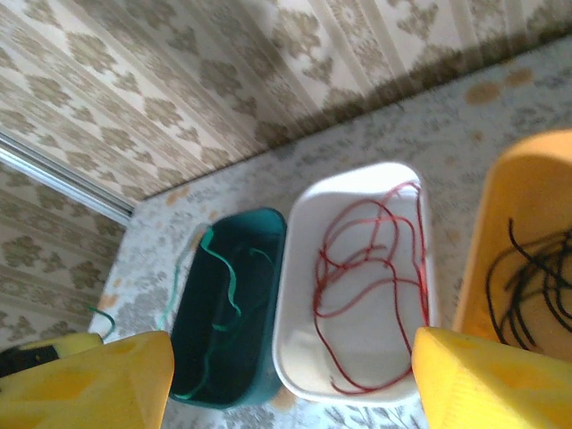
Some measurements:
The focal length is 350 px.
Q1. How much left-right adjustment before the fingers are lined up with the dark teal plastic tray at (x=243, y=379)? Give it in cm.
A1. The left/right displacement of the dark teal plastic tray relative to the tool tip is 5.5 cm to the left.

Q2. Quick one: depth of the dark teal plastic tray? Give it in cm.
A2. As far as I can tell, the dark teal plastic tray is 43.2 cm from the camera.

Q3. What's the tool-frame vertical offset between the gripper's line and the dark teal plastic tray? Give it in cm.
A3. On the wrist cam picture, the dark teal plastic tray is away from where the fingers aim, vertically, by 29.7 cm down.

